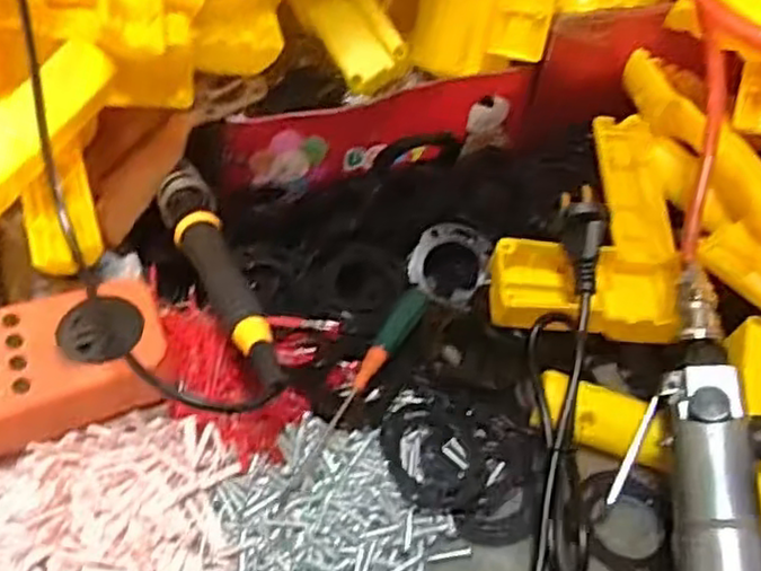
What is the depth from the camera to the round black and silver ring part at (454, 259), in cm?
46.9
